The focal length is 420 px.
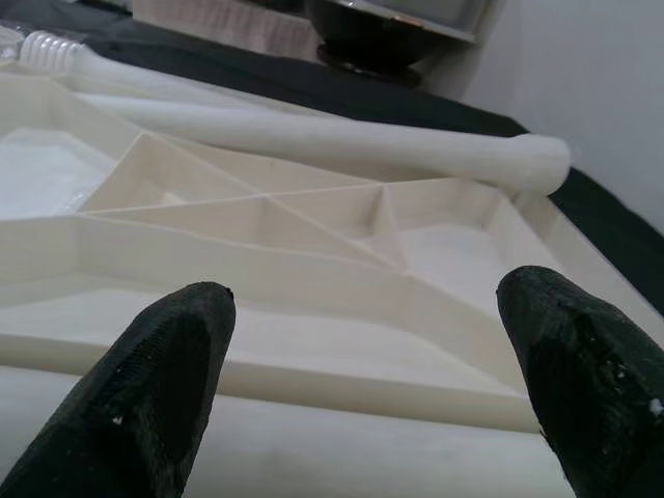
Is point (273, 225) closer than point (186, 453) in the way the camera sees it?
No

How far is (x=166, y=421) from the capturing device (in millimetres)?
68

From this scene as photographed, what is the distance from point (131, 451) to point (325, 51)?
1.037m

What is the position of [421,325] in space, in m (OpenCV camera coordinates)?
(0.048, 0.041, 0.228)

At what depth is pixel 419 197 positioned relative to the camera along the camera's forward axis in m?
0.345

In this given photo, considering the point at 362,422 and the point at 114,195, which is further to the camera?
the point at 114,195

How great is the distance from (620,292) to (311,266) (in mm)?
207

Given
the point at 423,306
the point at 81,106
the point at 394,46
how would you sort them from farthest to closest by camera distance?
the point at 394,46, the point at 81,106, the point at 423,306

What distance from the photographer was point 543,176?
1.147ft

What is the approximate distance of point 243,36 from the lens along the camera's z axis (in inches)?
45.22

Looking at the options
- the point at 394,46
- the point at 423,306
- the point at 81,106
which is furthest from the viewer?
the point at 394,46

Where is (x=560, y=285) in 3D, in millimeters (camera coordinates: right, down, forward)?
(45, 7, 84)

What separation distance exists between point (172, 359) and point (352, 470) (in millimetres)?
94

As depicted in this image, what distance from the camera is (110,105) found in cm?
32.3

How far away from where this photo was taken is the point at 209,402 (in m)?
0.087

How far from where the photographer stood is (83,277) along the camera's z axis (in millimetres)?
201

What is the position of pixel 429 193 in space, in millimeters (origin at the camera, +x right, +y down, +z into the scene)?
(79, -44, 348)

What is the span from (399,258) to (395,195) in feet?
0.253

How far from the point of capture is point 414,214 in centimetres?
35.1

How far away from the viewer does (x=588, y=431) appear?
0.221 feet

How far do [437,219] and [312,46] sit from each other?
3.268ft

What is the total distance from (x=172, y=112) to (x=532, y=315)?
316mm

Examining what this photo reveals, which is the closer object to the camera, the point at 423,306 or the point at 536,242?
the point at 423,306
